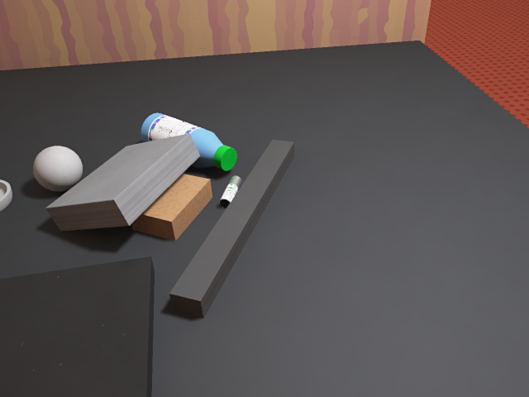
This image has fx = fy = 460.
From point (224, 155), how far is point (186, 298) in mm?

222mm

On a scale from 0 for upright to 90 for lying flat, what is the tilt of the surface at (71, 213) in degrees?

0°

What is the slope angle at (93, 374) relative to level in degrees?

0°

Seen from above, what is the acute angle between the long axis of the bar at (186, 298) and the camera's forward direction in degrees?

21°

